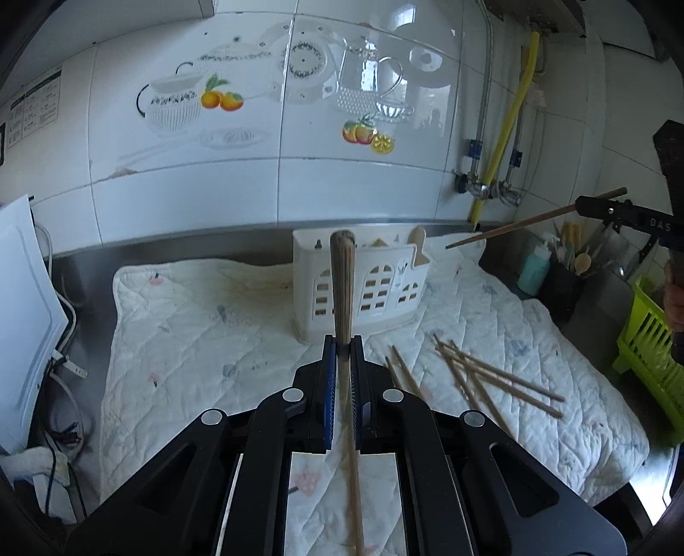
Calculate the distance from pixel (433, 252) to the white slotted utensil holder at (376, 295). Use mm. Number only.
=> 252
Measure how far the quilted mat at (193, 342) and the yellow hose at (503, 134) are from each other. Use mm. Number only.
=> 698
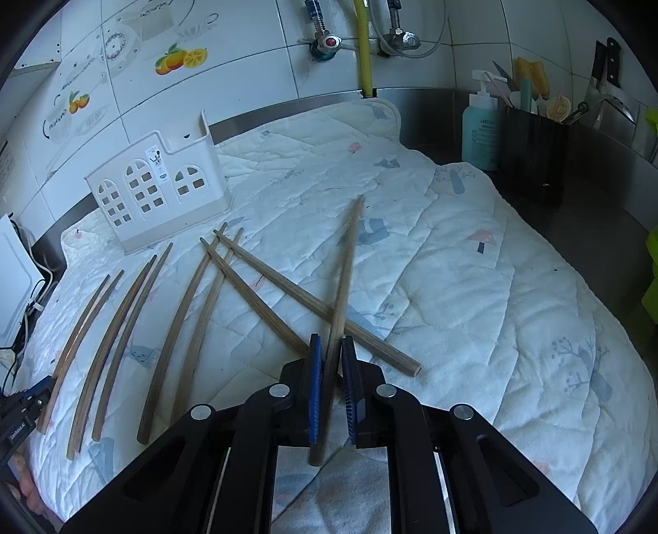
Calculate the distance from the holder at (156, 192) to the quilt at (513, 311). Use mm. Number only.
=> 382
Measure how far pixel (430, 234) and pixel (251, 271) are from each other. Use mm. Number only.
=> 150
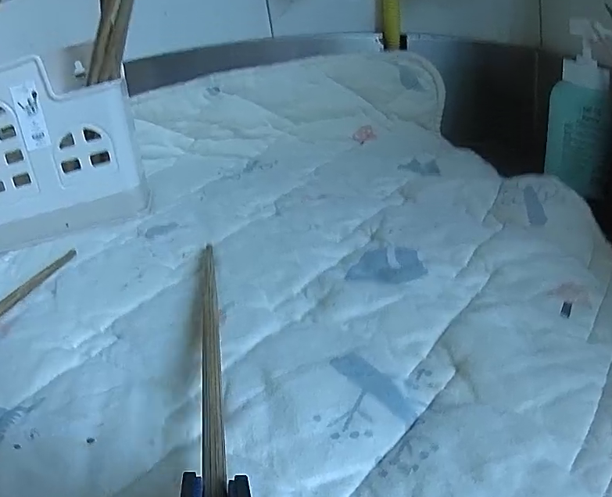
Calculate the distance from the holder at (23, 158) to the quilted mat at (406, 345). Use mm. Number only.
=> 288
Measure how far the teal bottle at (574, 126) and pixel (340, 216) are from each other. Use mm. Number only.
=> 245
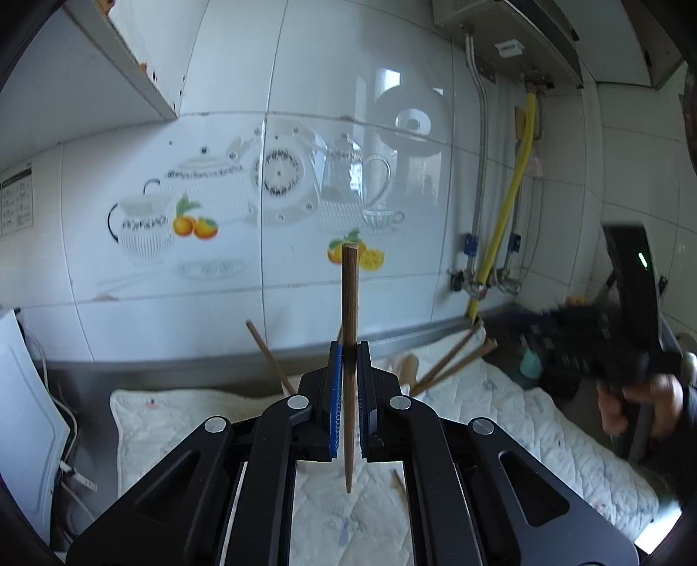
Calculate the distance from the shiny wall tiles at (305, 87) to pixel (470, 359). Use mm. Number only.
=> 431
Measure how far pixel (321, 353) and pixel (486, 410) are from each other. Use mm. Number only.
=> 340
